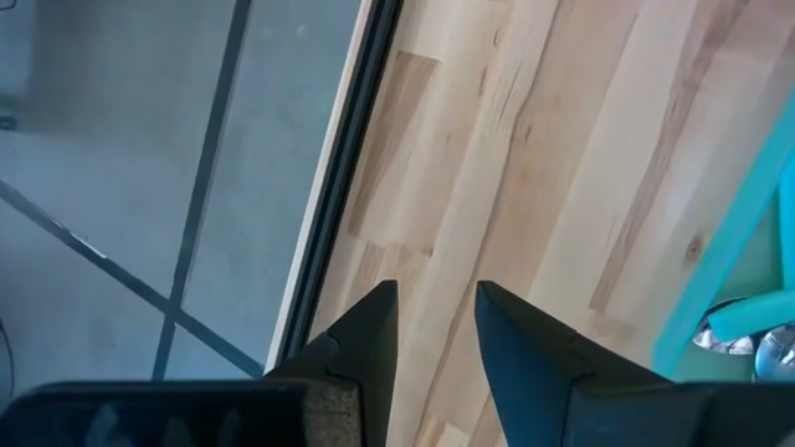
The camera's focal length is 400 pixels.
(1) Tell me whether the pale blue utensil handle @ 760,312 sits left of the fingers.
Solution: nope
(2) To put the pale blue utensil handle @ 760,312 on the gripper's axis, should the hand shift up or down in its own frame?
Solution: Go down.
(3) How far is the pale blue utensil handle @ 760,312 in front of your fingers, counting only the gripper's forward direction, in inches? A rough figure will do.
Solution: 5 in in the pointing direction.
